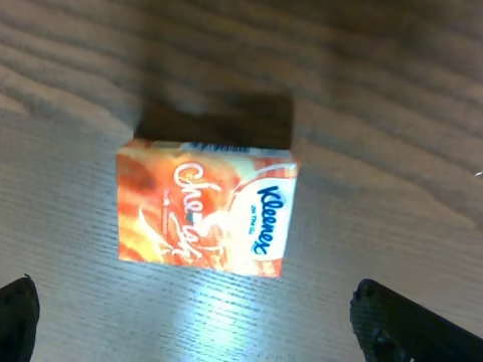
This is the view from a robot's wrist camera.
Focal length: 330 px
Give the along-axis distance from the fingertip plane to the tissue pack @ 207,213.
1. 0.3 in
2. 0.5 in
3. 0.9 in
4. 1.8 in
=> 4. 1.8 in
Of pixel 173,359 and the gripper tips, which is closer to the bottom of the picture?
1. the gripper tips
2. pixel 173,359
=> 2. pixel 173,359
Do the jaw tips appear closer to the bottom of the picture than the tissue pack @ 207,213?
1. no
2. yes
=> 2. yes
